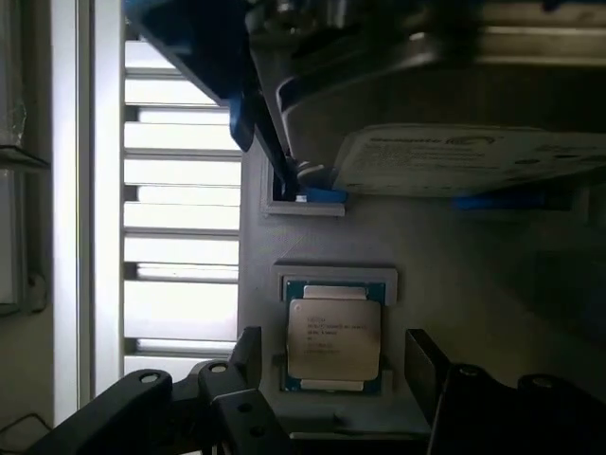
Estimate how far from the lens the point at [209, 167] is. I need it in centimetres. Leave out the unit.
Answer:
18.8
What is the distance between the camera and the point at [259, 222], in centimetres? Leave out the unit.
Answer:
18.0
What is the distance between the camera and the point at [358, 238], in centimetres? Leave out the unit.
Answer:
17.9
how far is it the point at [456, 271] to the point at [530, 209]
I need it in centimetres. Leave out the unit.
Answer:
4.3
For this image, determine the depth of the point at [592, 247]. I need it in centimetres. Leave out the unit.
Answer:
17.6
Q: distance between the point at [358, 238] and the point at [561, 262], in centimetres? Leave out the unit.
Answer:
8.8
